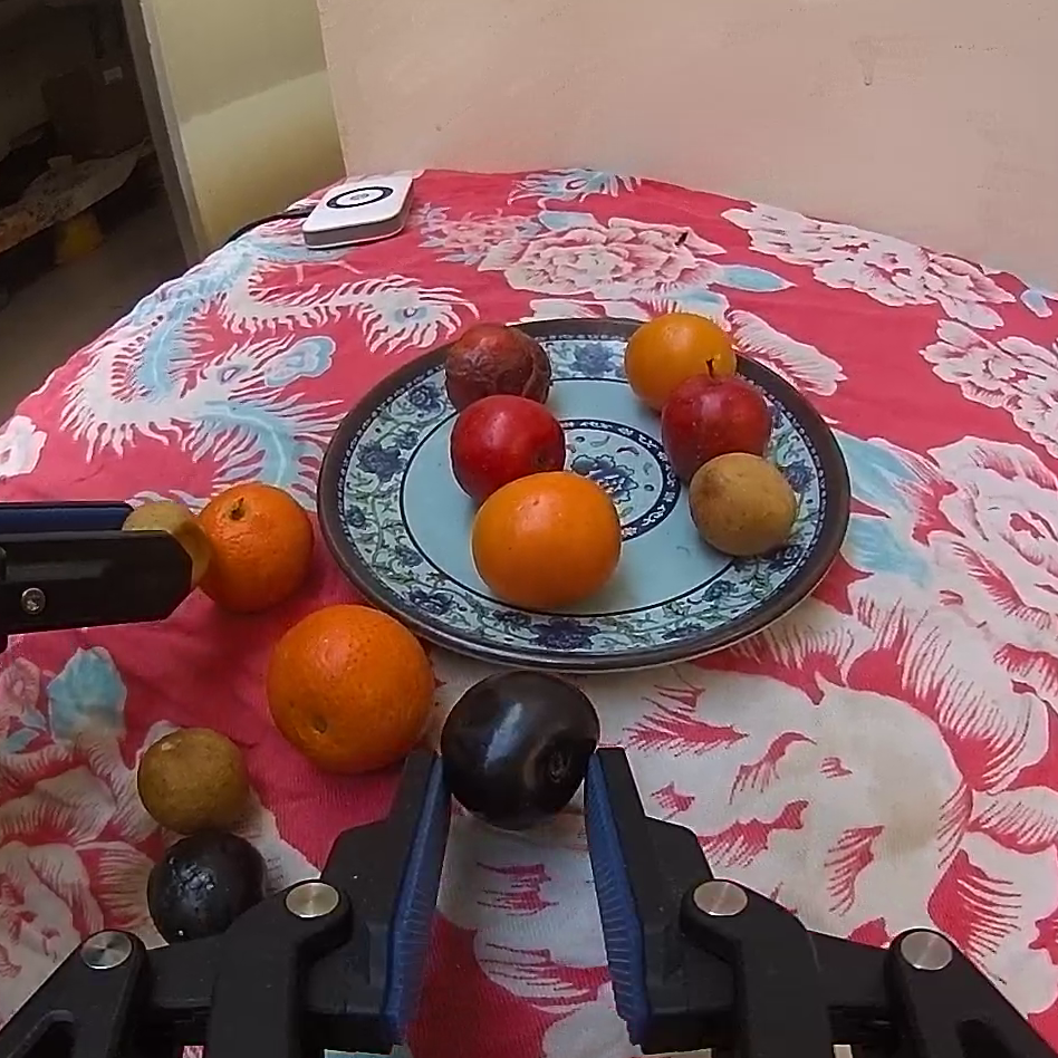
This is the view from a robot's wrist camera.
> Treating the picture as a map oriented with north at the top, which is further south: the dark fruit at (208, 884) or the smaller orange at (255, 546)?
the dark fruit
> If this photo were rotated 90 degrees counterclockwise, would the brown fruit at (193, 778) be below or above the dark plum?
below
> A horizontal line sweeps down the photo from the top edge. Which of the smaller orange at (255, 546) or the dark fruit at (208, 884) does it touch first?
the smaller orange
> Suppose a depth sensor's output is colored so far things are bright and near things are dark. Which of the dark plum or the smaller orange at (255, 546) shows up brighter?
the smaller orange
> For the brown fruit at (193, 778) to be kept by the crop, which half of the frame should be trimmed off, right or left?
right
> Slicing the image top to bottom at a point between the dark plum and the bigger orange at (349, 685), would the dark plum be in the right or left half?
right
